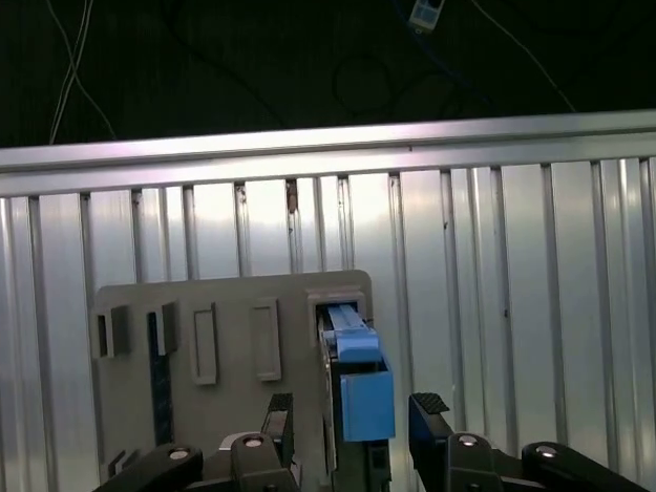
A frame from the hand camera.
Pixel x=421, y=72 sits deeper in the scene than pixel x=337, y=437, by ninety-nine centimetres.
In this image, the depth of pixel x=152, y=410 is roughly twenty-eight centimetres.
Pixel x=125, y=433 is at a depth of thirty-one centimetres.
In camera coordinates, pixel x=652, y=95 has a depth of one hundred seventeen centimetres.
